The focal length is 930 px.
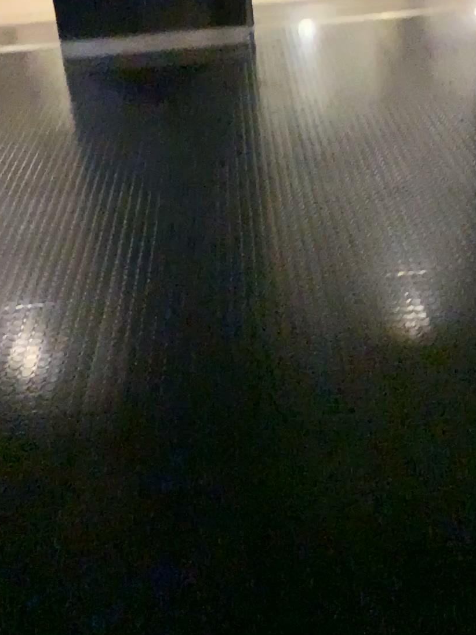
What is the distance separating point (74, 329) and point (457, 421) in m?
1.01

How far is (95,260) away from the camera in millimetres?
2766

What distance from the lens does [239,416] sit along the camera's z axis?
6.80 ft

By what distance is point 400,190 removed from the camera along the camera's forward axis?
10.2 feet

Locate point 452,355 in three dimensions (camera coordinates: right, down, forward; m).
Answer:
(0.51, 0.09, 2.23)

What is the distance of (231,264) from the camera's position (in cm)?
268

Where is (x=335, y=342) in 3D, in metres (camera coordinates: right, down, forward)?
(0.24, 0.06, 2.31)

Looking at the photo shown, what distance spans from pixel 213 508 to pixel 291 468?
7.1 inches

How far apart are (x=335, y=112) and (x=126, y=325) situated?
5.86 feet

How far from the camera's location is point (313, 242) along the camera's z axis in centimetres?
278

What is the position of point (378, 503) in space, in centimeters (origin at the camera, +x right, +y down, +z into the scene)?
(26, 35, 179)

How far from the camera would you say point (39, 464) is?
6.51 ft

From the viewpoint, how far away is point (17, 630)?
1.60m

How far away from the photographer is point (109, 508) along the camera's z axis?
1858 mm

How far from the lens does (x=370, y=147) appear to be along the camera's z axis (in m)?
3.46
